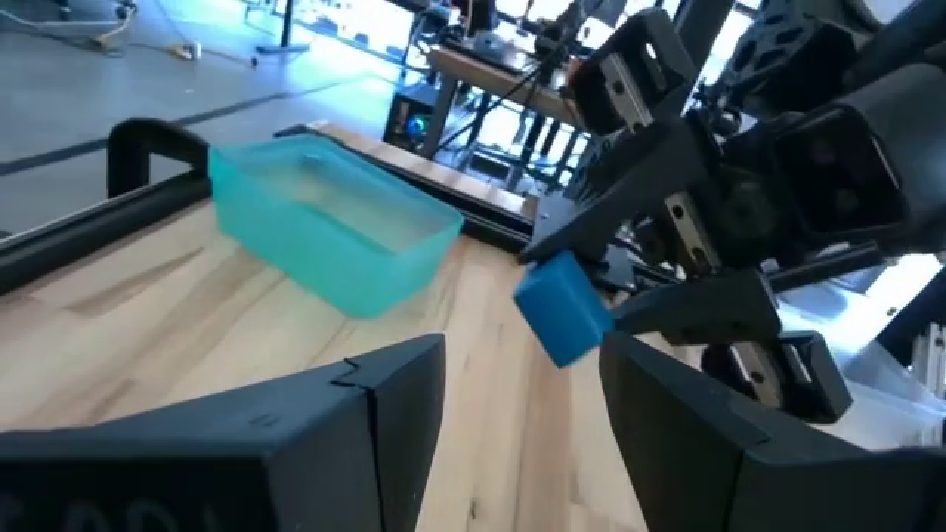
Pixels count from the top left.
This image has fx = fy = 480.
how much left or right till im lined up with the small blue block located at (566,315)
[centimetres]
1.9 centimetres right
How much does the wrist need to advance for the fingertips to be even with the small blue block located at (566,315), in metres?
0.045 metres
